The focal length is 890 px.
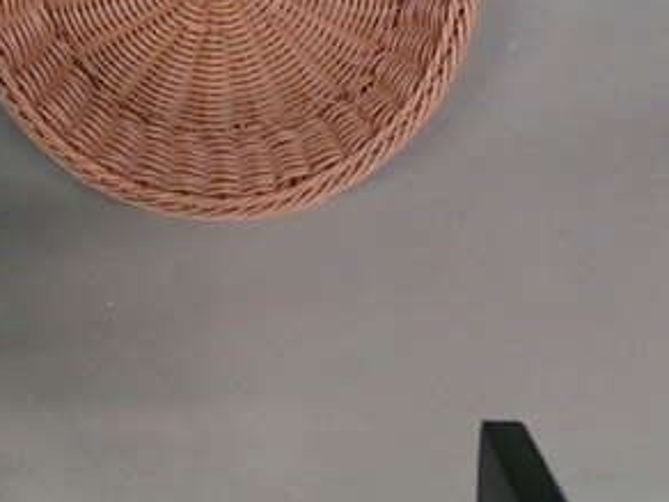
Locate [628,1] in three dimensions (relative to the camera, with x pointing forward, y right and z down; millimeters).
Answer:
(540, 180, -153)

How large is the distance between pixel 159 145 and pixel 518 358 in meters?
0.291

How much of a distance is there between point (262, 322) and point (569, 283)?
211 mm

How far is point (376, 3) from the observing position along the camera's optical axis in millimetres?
521

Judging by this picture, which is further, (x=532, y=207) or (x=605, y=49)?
(x=532, y=207)

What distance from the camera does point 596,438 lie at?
0.670 meters

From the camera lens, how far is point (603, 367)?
646 mm

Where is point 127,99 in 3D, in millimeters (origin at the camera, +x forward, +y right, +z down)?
(545, -130, -95)

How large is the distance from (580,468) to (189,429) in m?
0.288

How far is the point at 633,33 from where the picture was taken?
0.548 meters

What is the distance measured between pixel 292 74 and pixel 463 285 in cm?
19.0

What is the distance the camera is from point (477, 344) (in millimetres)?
635

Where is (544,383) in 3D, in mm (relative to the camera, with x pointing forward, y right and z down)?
(650, 147, 92)

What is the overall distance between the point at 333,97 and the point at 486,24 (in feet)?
0.345

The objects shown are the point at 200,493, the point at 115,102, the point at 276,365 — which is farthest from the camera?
the point at 200,493

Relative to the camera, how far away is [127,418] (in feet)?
2.136

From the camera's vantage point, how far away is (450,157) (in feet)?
1.893

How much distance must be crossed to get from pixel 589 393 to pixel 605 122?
20.0cm

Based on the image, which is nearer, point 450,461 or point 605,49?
point 605,49

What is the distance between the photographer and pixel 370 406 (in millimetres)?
654

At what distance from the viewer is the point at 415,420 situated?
65.9 centimetres

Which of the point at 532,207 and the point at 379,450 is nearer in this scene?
the point at 532,207

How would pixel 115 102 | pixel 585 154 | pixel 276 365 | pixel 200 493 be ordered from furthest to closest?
pixel 200 493, pixel 276 365, pixel 585 154, pixel 115 102
